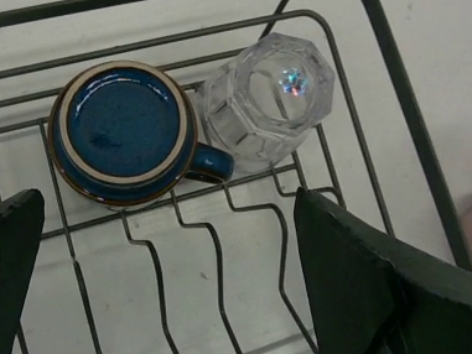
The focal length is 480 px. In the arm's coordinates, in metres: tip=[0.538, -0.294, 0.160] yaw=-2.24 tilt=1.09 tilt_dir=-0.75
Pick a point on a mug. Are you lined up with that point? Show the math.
Mug: at (124, 142)
Spot straight below the gripper: (138, 242)
Gap right in the image: about -0.012 m
Gap up in the image: about 0.036 m
Image right, in the arm's axes = (cos(yaw), sin(yaw)) = (cos(-2.24), sin(-2.24)) = (-0.620, -0.784)
Image up, in the arm's axes = (-sin(yaw), cos(yaw)) = (0.784, -0.620)
Move = gap right * image right + gap up * image up = -0.012 * (-0.620, -0.784) + 0.036 * (0.784, -0.620) = (0.036, -0.013) m
Goal = tip + move = (0.538, -0.294) + (0.036, -0.013) = (0.574, -0.307) m
Distance to move = sqrt(0.036^2 + (-0.013)^2) = 0.038 m
Lined up (within 0.02 m)? 0.038 >= 0.02, so no
